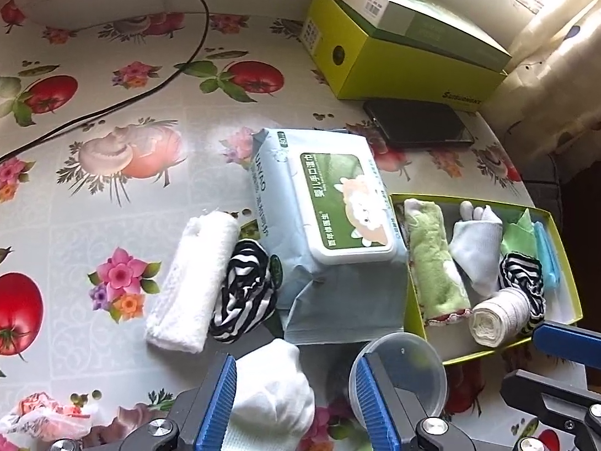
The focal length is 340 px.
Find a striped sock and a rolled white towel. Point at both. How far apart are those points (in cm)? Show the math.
Striped sock: pixel (243, 294), depth ≈ 22.2 cm
Rolled white towel: pixel (194, 275), depth ≈ 22.2 cm
Gap in the image plane ≈ 3.7 cm
Depth gap = 22.2 - 22.2 = 0.0 cm
Distance = √(gap in the image plane² + depth gap²) = √(3.7² + 0.0²) = 3.7 cm
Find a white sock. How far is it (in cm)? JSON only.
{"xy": [277, 413], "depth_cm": 19.2}
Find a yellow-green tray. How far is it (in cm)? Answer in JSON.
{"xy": [566, 258], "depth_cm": 34.5}
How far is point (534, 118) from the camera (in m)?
0.445
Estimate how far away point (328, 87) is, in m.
0.378
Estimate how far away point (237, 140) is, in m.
0.307
